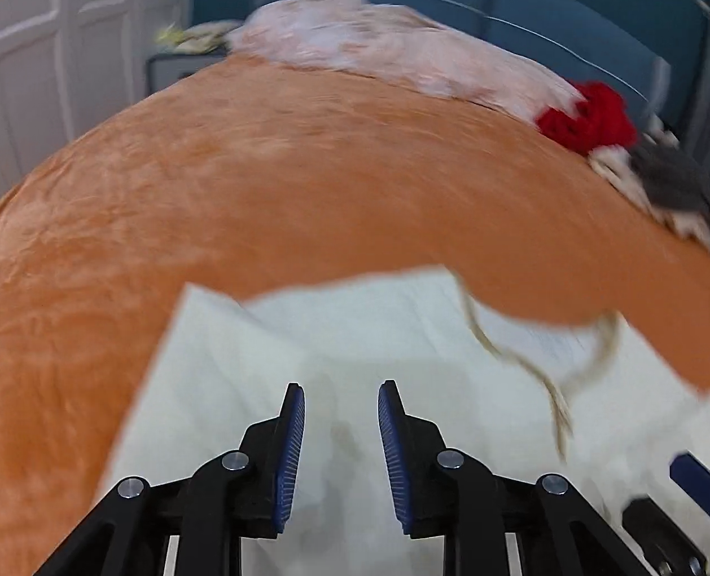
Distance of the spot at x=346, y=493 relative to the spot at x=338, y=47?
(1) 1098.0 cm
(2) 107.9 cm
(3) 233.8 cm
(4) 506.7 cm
2

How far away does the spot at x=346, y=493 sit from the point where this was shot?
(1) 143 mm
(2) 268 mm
1

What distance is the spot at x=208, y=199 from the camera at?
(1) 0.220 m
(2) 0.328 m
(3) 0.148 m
2

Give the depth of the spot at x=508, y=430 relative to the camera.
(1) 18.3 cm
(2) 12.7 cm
1

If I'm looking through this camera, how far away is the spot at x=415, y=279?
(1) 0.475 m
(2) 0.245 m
2

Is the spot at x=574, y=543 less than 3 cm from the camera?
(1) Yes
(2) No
2

